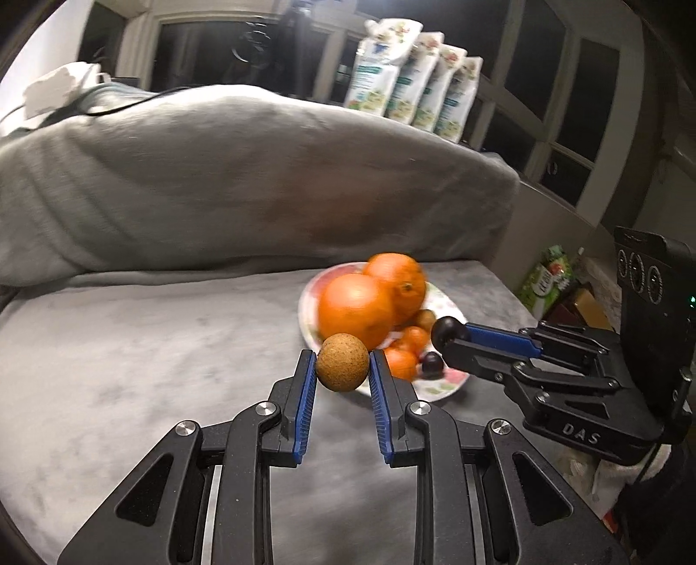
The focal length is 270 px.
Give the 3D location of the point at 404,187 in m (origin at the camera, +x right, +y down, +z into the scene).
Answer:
(0.075, -0.124, 0.306)

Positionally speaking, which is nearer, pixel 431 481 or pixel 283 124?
pixel 431 481

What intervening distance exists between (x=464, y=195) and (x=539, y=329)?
10.57 inches

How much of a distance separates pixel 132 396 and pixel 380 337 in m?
0.207

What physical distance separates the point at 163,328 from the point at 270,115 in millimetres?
218

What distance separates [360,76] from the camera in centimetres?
36.8

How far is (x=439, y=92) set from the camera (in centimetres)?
38.9

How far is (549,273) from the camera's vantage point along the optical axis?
604 millimetres

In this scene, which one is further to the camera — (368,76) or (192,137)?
(368,76)

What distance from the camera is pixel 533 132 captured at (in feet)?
3.975

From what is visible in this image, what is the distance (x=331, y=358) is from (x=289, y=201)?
7.52 inches

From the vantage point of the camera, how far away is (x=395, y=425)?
7.2cm

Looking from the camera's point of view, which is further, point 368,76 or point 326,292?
point 368,76

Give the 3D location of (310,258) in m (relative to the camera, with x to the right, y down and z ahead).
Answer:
(-0.039, -0.037, 0.319)

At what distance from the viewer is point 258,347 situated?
0.225m

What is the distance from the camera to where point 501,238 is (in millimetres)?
487

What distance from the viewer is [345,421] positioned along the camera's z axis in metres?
0.191
